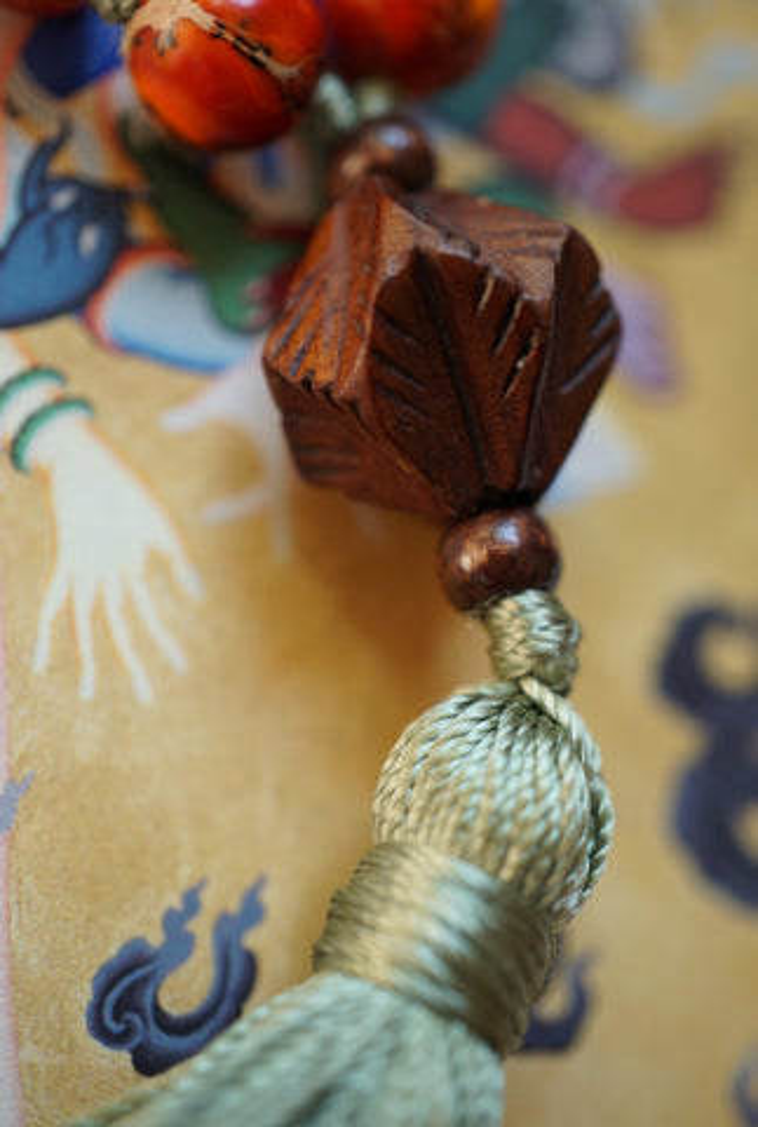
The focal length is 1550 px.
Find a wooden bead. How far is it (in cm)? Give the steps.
Position in the image: (437, 351)
Edge pixels: (278, 402), (606, 299)
Size in the image = √((606 - 278)² + (402 - 299)²) = 344 px
Real size ≈ 2.0 cm
Distance from the camera = focal length · real size / size in the image = 1550 · 2.0 / 344 = 9.0 cm
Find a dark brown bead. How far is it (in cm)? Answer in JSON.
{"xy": [498, 557], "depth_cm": 9.0}
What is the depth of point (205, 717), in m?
0.096
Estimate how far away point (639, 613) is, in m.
0.113
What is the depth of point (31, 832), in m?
0.089
